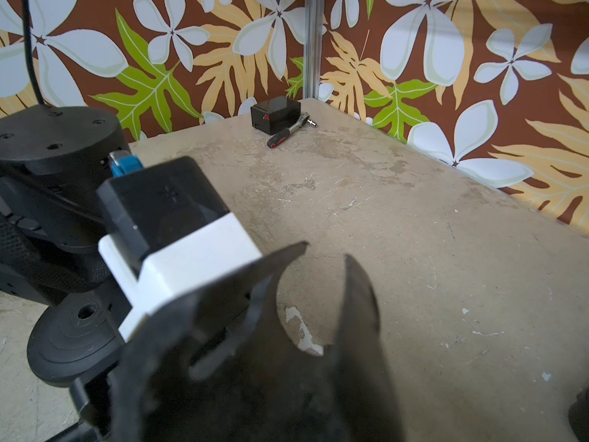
Operator: Which is closer to the camera if you compare the surface at [443, 71] and the surface at [239, 426]?
Robot: surface at [239, 426]
Operator: The surface at [557, 150] from the surface at [77, 306], distance in centimetres?
Robot: 64.9
Operator: Can you tell how much farther the camera is from the surface at [557, 150] than from the surface at [77, 306] in centimetres?
Robot: 12.9
Operator: I need to know which is nearer the camera, the surface at [484, 112] or the surface at [569, 166].
Robot: surface at [569, 166]
